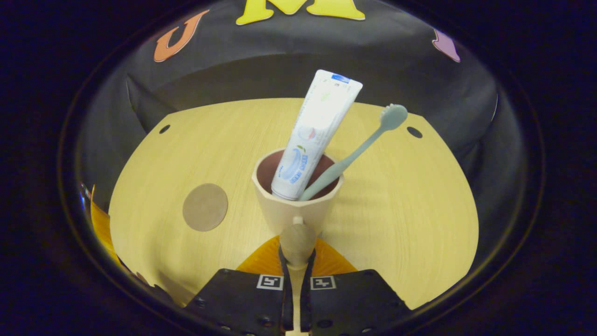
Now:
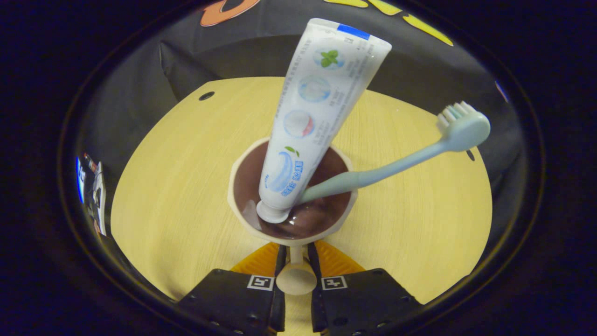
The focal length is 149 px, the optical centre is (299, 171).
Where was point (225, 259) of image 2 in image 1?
hidden
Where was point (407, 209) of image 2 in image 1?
[401, 193]
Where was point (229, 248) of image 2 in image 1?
hidden
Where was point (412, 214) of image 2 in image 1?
[406, 196]
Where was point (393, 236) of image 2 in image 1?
[396, 217]
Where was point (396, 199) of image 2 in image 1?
[388, 187]
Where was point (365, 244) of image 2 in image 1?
[374, 229]
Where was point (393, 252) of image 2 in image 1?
[400, 231]
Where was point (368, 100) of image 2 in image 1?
hidden
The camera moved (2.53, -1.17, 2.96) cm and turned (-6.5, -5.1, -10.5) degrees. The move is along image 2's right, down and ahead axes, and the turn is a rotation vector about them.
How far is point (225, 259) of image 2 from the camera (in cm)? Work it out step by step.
Match in image 1: hidden, so can't triangulate
Depth: about 14.6 cm
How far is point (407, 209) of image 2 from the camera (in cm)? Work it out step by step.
Match in image 1: (401, 193)
Lens distortion: too large to triangulate
Depth: about 18.1 cm
